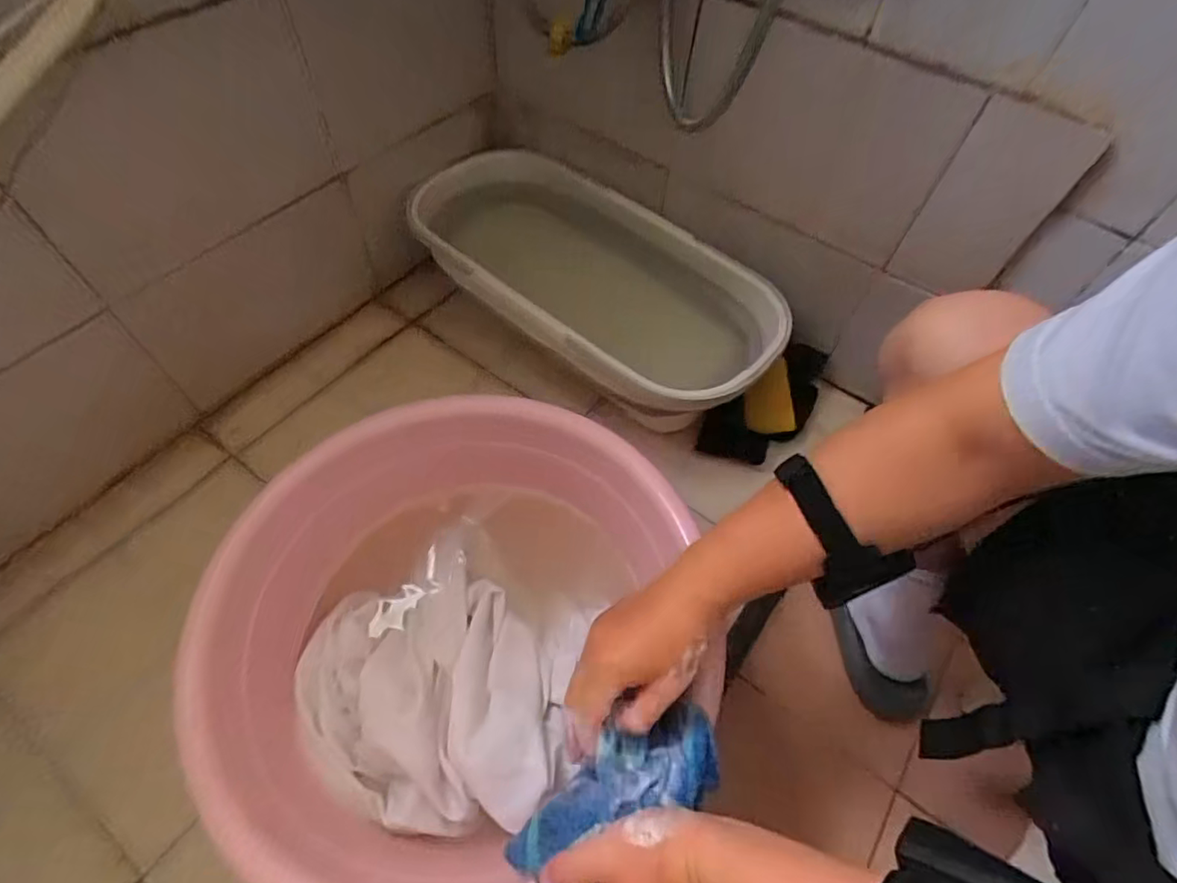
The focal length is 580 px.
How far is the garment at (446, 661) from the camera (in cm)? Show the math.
Edge pixels: (456, 523), (456, 837)
Real size ~ 28.9 cm
Apparent size = 837 - 523 = 314 px
Distance from the camera = focal length * real size / apparent size = 580 * 28.9 / 314 = 53.4 cm
